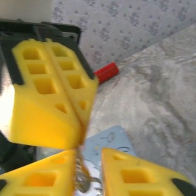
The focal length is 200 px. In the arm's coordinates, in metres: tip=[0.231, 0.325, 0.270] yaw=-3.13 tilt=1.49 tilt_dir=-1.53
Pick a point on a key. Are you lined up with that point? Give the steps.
Key: pixel (81, 172)
Going straight down, the gripper lands at: (89, 158)
Gap right in the image ~ -0.007 m
Gap up in the image ~ -0.001 m
Image right, in the arm's axes = (cos(yaw), sin(yaw)) = (cos(-3.13), sin(-3.13)) = (-1.000, -0.012)
Image up, in the arm's axes = (-sin(yaw), cos(yaw)) = (0.012, -1.000)
Move = gap right * image right + gap up * image up = -0.007 * (-1.000, -0.012) + (-0.001) * (0.012, -1.000) = (0.007, 0.001) m
Goal = tip + move = (0.231, 0.325) + (0.007, 0.001) = (0.238, 0.326) m
Distance to move = sqrt(0.007**2 + 0.001**2) = 0.007 m
Lined up (within 0.02 m)? 0.007 < 0.02, so yes
